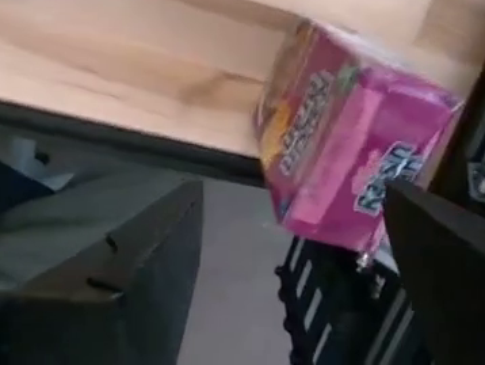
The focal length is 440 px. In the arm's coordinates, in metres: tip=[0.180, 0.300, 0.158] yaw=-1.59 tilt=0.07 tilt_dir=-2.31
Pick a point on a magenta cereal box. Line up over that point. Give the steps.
Magenta cereal box: pixel (352, 118)
Where the gripper would land: (258, 44)
Gap right in the picture: about 0.025 m
Gap up in the picture: about 0.002 m
Picture right, in the arm's axes = (cos(yaw), sin(yaw)) = (cos(-1.59), sin(-1.59)) = (-0.019, -1.000)
Picture up, in the arm's axes = (-sin(yaw), cos(yaw)) = (1.000, -0.019)
Move = gap right * picture right + gap up * picture up = 0.025 * (-0.019, -1.000) + 0.002 * (1.000, -0.019) = (0.002, -0.025) m
New position = tip + move = (0.180, 0.300) + (0.002, -0.025) = (0.182, 0.275) m
Distance to move = sqrt(0.002^2 + (-0.025)^2) = 0.025 m
Lined up to begin with (within 0.02 m)? 0.025 >= 0.02, so no
